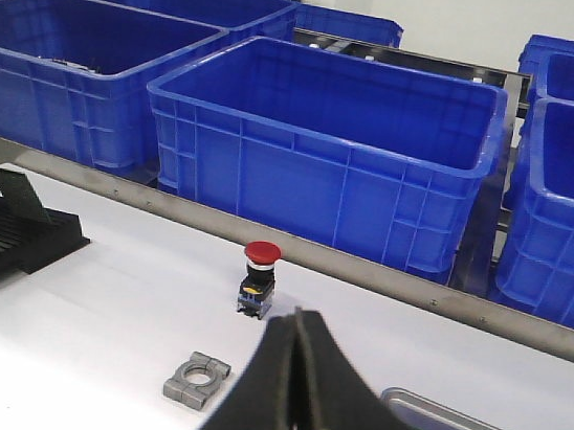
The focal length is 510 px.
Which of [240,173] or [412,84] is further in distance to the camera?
[412,84]

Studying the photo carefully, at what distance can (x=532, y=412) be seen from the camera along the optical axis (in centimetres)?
47.1

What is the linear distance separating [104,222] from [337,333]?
338 mm

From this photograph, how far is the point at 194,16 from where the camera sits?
1.172 m

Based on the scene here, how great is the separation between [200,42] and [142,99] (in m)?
0.141

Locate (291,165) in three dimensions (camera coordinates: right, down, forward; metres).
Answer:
(0.006, -0.058, 0.598)

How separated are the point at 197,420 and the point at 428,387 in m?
0.216

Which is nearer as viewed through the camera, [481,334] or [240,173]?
[481,334]

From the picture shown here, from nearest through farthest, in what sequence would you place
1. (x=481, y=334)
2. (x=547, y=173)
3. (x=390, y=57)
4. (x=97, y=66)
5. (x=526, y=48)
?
1. (x=481, y=334)
2. (x=547, y=173)
3. (x=97, y=66)
4. (x=390, y=57)
5. (x=526, y=48)

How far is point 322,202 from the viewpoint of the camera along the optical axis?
23.90 inches

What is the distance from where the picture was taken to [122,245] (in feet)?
2.050

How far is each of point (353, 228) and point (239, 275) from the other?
146 millimetres

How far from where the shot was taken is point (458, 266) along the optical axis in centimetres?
60.8

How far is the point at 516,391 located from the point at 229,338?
11.03 inches

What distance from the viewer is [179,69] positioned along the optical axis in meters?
0.695

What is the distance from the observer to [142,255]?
2.002 ft

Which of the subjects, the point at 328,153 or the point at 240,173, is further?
the point at 240,173

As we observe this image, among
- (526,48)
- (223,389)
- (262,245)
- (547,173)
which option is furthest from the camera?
(526,48)

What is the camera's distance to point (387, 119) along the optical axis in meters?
0.797

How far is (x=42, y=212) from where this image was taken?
0.574 m

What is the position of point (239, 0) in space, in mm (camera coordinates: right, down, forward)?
(-103, -463, 1111)

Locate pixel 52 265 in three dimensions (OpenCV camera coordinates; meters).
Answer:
(-0.256, 0.055, 0.569)

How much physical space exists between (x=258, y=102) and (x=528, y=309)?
529 millimetres
